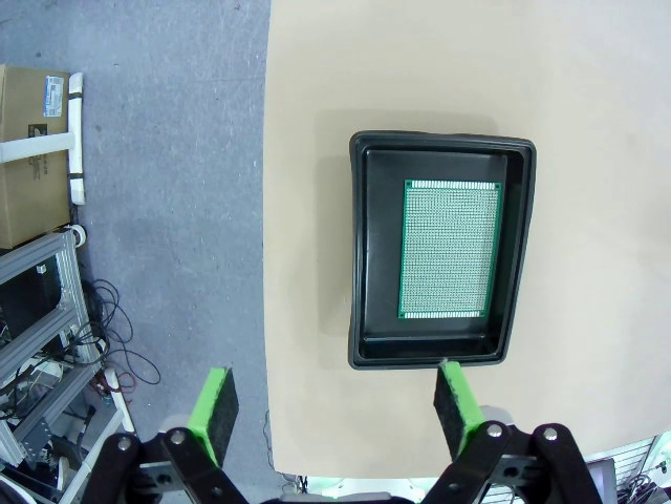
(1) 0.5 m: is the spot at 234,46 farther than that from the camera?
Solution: yes
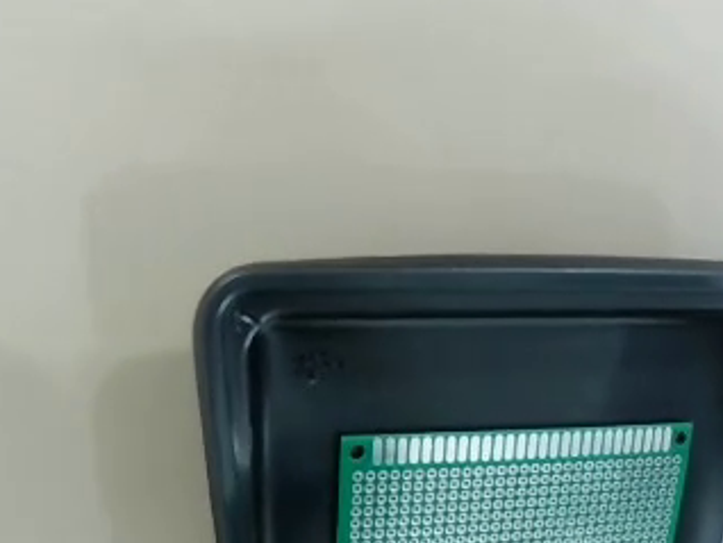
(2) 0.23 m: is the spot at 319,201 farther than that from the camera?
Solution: no
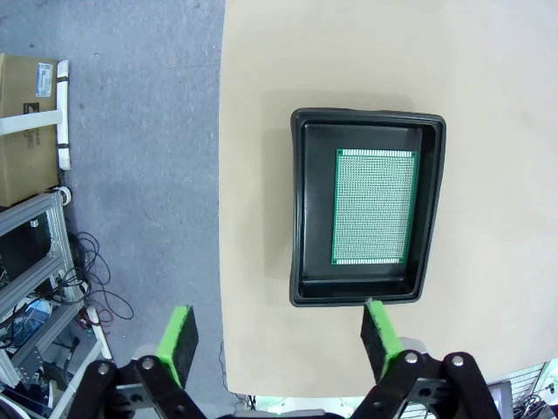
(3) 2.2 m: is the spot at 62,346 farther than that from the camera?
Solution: no
